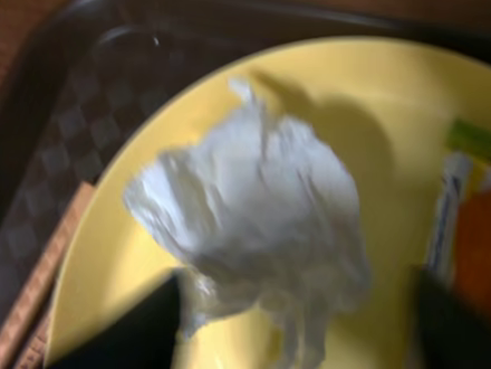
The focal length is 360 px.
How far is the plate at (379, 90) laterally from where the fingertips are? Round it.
right 3 cm

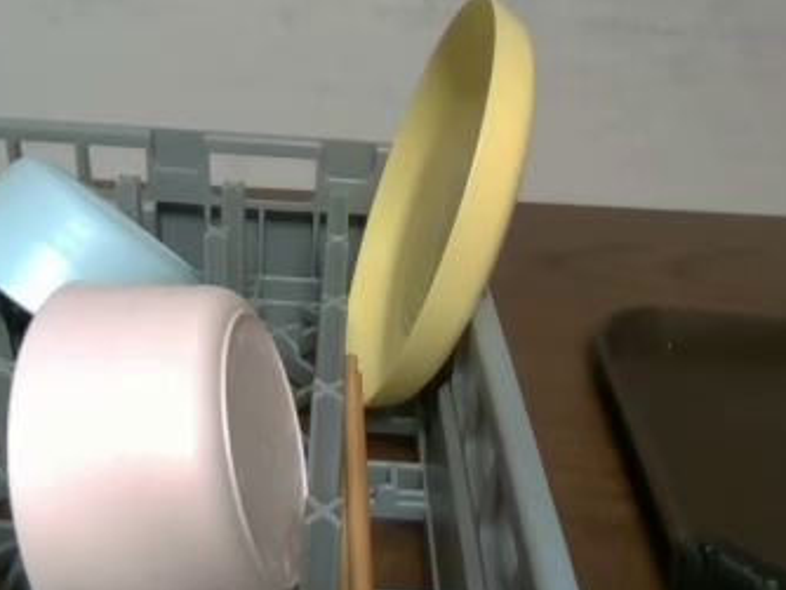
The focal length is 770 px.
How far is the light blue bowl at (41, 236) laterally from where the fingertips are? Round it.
left 11 cm

